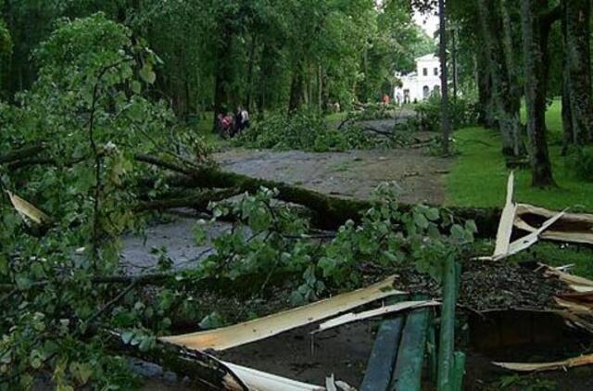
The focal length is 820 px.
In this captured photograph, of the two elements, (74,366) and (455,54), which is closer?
(74,366)

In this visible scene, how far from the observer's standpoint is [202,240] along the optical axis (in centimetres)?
453

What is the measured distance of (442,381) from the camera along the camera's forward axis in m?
3.26

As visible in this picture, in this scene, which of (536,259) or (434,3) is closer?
(536,259)

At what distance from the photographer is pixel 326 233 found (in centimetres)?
559

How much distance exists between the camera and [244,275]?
18.1 ft

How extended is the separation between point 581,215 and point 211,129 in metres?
40.4

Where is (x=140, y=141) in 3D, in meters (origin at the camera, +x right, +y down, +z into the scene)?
(-1.01, -0.35, 5.29)

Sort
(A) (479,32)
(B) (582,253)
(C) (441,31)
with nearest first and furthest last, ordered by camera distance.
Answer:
(B) (582,253)
(C) (441,31)
(A) (479,32)

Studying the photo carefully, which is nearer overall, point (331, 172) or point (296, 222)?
point (296, 222)

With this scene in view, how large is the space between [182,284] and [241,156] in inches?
786

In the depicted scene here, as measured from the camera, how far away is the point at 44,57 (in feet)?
89.0

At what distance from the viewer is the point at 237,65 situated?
137 feet

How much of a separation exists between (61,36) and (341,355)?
22068mm

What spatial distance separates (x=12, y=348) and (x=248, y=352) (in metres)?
2.39

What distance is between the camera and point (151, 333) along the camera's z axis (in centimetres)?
413

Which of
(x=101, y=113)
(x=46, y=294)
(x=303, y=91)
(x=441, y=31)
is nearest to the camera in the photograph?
(x=46, y=294)

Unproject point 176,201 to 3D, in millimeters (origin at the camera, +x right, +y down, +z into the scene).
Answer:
(-822, 41, 5617)

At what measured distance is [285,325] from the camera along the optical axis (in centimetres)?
413

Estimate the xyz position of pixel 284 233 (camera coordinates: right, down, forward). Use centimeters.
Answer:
(-7, 22, 482)

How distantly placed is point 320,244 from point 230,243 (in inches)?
21.5

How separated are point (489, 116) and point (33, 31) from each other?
82.8 feet

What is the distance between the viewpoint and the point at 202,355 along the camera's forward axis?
4035mm
